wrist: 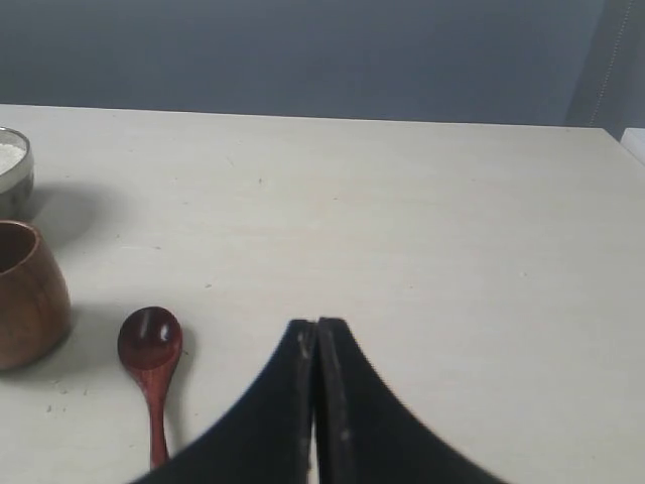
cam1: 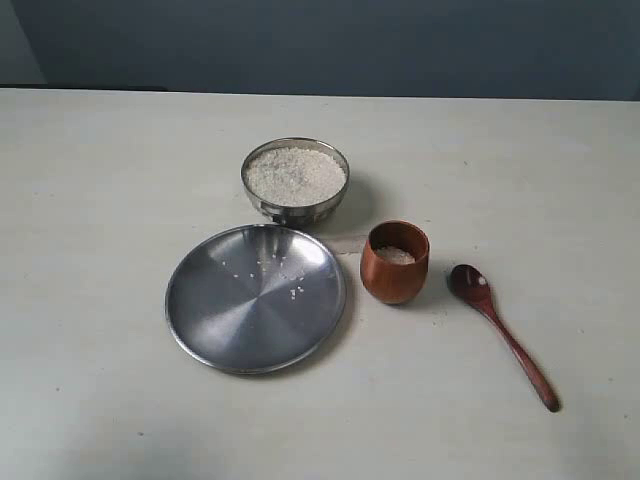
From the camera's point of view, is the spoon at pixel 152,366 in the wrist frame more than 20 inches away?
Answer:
no
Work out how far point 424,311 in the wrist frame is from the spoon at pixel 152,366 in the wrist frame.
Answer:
7.7 inches
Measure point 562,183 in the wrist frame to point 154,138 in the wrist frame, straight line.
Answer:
18.8 inches
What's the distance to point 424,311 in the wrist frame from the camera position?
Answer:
14.9 inches
